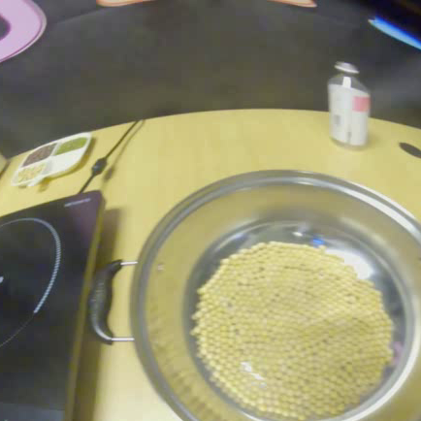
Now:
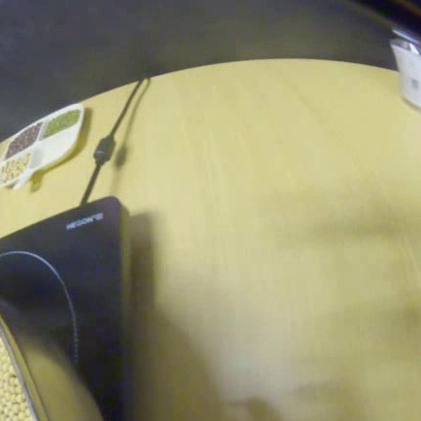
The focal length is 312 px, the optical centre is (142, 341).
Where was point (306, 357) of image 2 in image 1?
[209, 287]
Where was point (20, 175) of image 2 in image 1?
[33, 178]
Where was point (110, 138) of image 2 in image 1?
[104, 159]
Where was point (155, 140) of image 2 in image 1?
[136, 164]
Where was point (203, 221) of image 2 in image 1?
[154, 213]
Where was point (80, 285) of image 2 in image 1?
[65, 236]
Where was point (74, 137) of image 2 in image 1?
[79, 157]
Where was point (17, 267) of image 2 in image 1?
[21, 230]
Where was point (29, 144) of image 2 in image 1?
[44, 157]
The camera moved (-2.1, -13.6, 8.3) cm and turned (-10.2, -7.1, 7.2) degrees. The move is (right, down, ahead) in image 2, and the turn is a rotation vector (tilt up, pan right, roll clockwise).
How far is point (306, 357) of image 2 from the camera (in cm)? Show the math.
Same point in image 1: (209, 287)
Lens distortion: too large to triangulate
Estimated depth ≈ 19.4 cm
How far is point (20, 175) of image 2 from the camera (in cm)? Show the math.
Same point in image 1: (33, 178)
Lens distortion: too large to triangulate
Estimated depth ≈ 35.6 cm
